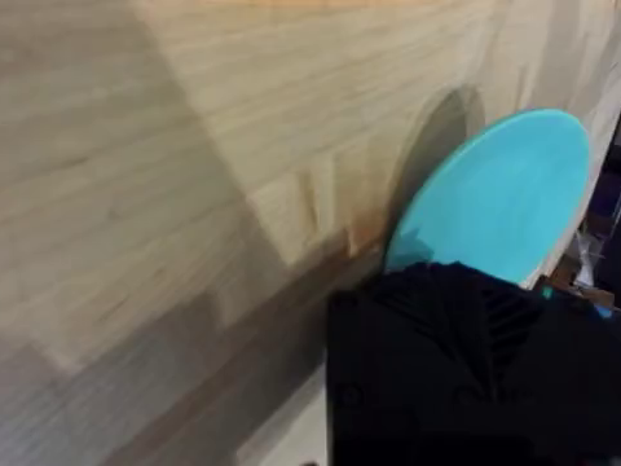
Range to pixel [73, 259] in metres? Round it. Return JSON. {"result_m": 0.08}
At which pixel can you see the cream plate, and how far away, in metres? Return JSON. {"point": null, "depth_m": null}
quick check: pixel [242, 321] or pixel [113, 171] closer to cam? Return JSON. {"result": "pixel [113, 171]"}
